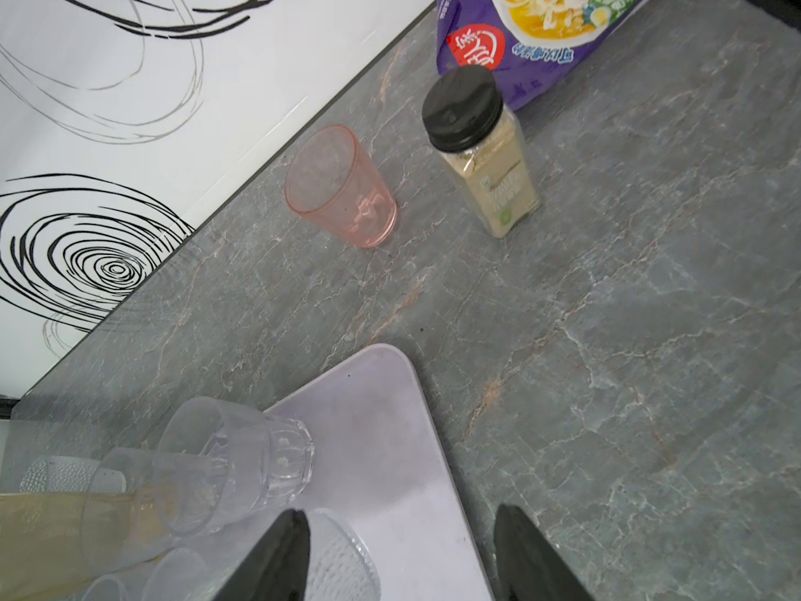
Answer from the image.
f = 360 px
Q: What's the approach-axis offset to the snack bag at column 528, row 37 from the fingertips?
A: Roughly 30.1 cm ahead of the tips.
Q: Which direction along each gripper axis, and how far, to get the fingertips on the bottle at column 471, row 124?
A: Go 3.9 cm right, 8.6 cm up and 14.6 cm forward.
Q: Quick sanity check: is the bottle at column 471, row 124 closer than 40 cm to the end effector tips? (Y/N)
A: Y
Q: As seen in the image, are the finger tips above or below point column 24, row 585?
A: In the image, the finger tips are above point column 24, row 585.
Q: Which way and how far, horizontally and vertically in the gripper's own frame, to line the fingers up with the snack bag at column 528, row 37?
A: Go 11.1 cm right and 14.6 cm up.
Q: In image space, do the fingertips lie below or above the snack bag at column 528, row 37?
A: The fingertips appear below the snack bag at column 528, row 37 in the 2D image.
